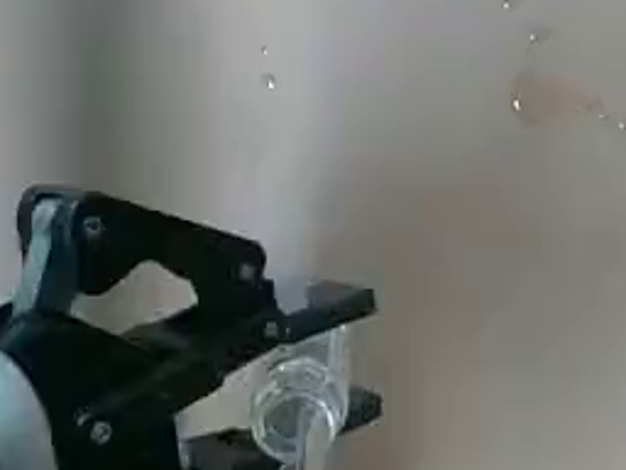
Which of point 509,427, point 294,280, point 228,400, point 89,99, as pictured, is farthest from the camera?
point 89,99

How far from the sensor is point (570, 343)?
403 millimetres

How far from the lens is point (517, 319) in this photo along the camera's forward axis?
0.41 metres

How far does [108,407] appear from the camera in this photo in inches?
8.77

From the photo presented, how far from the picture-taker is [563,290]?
401 millimetres

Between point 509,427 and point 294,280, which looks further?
point 294,280

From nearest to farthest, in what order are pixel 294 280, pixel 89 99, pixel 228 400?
pixel 228 400 → pixel 294 280 → pixel 89 99

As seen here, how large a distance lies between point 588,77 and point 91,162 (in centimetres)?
26.4

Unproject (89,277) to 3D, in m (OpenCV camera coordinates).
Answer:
(-0.053, 0.010, 0.225)

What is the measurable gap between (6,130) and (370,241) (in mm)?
229

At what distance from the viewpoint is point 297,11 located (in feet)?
1.45

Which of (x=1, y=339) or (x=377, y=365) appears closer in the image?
(x=1, y=339)

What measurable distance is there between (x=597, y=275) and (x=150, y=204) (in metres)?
0.23

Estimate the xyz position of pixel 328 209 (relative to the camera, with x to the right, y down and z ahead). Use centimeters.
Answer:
(0.8, -1.2, 44.9)

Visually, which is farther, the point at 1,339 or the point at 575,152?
the point at 575,152

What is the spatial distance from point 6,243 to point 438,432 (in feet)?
0.90

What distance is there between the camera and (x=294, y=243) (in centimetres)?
46.0

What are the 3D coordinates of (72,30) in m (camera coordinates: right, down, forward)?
(-0.126, -0.107, 0.505)

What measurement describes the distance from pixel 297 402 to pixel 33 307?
7.8 centimetres

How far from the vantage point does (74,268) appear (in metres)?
0.22

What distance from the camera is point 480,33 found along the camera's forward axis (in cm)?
40.2

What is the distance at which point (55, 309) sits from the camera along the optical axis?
227 mm

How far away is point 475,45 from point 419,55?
26 mm
